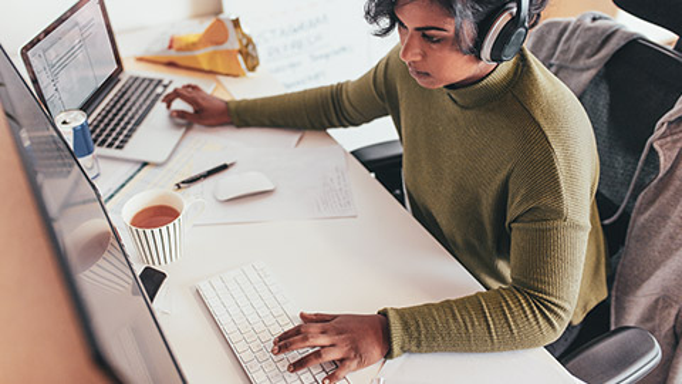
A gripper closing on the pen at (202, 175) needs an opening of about 1 cm.
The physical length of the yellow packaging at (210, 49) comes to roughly 23 cm.
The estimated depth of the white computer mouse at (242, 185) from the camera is 142 cm.
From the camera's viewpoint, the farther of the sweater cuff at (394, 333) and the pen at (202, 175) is the pen.
